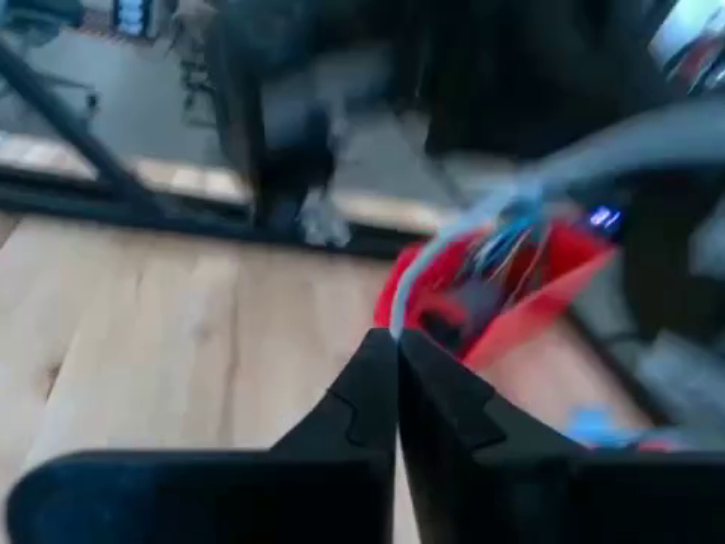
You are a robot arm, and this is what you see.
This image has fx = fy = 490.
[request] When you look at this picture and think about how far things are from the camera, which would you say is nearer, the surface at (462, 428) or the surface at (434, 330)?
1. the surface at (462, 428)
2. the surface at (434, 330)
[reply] 1
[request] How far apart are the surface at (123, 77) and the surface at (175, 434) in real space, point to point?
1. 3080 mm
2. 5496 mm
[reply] 1
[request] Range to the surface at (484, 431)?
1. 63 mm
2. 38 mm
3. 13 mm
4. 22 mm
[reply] 1
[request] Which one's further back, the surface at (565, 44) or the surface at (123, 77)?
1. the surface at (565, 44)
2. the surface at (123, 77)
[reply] 2
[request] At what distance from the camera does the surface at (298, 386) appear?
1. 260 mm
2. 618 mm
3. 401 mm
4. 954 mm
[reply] 3
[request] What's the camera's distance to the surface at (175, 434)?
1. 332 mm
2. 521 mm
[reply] 1
